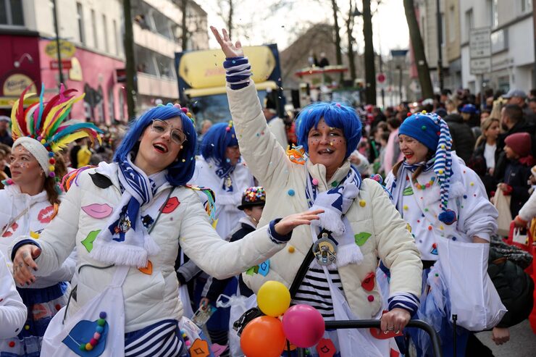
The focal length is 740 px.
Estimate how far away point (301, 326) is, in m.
2.848
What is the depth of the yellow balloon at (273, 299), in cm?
292.6
